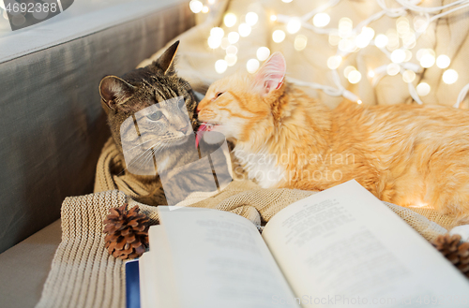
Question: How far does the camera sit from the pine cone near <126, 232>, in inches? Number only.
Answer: 12.7

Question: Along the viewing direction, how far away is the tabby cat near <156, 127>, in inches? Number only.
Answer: 15.7

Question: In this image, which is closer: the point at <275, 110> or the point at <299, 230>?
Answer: point at <299, 230>

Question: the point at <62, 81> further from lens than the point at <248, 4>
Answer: No.

